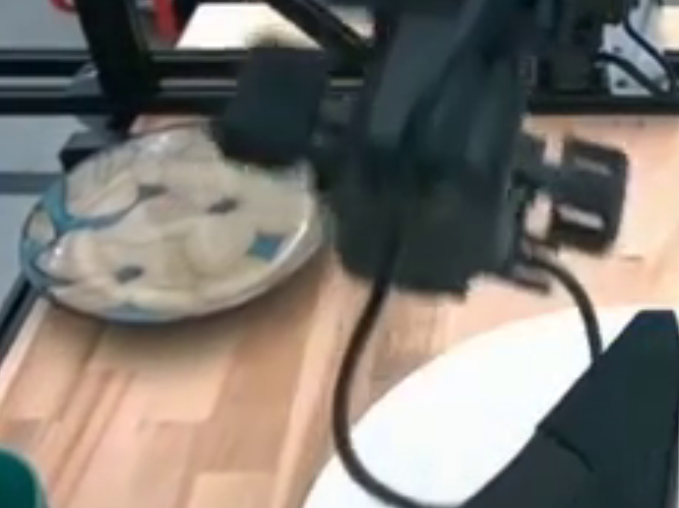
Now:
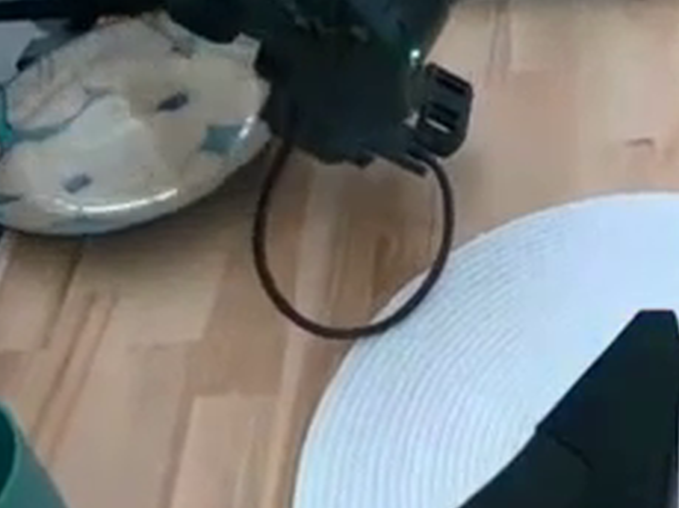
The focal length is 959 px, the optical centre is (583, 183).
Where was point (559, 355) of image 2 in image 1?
hidden
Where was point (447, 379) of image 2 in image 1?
[435, 469]
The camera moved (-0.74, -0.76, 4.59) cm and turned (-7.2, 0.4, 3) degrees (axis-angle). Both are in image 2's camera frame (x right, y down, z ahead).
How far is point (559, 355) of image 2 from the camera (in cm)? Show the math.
In image 1: hidden, so can't triangulate
Estimated depth ≈ 51.7 cm
